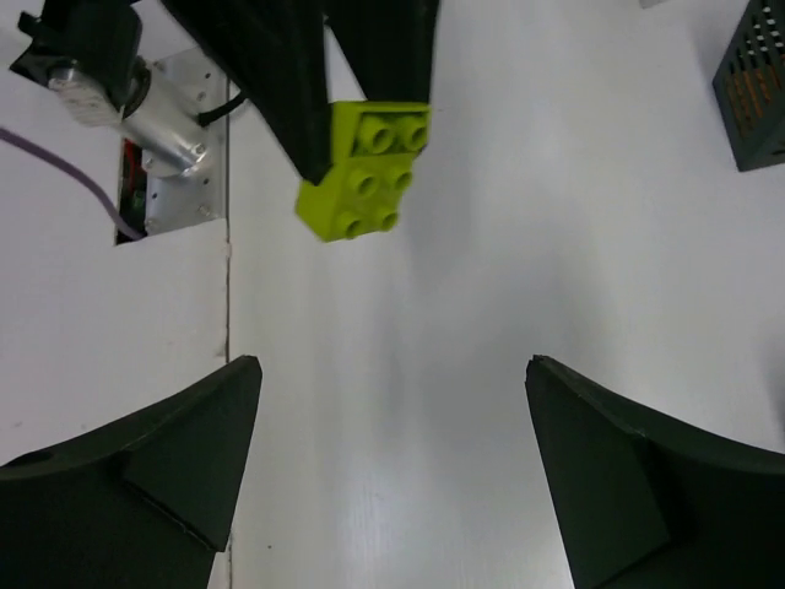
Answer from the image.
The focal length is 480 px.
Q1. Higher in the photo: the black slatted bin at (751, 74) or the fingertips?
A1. The black slatted bin at (751, 74)

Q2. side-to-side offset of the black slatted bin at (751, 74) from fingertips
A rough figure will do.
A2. Right by 21 centimeters

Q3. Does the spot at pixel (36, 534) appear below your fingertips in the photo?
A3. Yes

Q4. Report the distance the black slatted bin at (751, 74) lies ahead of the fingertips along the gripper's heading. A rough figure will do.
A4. 20 centimeters

